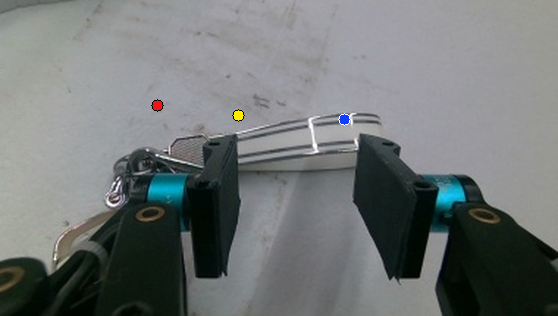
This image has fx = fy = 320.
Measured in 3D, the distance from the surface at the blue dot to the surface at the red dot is eighty-five millimetres.
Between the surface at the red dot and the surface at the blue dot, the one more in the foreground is the surface at the blue dot.
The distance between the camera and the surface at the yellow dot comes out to one hundred forty-eight millimetres.
